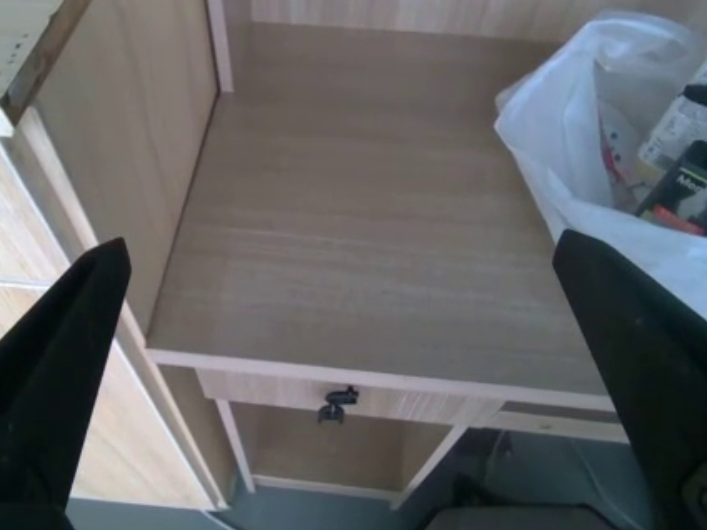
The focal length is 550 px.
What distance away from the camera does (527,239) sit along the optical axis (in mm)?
534

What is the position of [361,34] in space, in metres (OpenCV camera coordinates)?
(0.006, -0.286, 0.696)

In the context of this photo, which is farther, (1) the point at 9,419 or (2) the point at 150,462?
(2) the point at 150,462

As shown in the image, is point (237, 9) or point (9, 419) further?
point (237, 9)

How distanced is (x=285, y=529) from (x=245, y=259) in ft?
2.306

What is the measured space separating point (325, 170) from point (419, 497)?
0.743 metres

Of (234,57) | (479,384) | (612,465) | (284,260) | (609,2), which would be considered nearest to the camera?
(479,384)

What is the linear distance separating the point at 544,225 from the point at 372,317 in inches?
7.79

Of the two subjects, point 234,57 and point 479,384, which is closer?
point 479,384

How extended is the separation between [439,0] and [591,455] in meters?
0.902

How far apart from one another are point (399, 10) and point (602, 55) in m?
0.237

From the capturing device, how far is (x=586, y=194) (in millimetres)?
545

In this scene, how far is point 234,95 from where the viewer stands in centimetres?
60.9

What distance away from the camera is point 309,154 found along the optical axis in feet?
1.867

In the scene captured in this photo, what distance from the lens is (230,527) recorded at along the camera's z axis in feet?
3.216

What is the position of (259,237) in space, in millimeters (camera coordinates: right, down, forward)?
(-88, -25, 501)

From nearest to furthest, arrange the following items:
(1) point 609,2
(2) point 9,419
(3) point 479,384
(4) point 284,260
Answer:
(2) point 9,419, (3) point 479,384, (4) point 284,260, (1) point 609,2

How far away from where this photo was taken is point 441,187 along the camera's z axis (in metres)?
0.561

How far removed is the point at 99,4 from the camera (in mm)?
294

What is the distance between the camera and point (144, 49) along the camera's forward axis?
372mm

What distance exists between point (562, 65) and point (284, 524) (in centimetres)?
86.4

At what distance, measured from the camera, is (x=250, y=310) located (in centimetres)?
45.6

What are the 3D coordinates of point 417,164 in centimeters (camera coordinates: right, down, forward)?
(6.2, -10.2, 57.7)
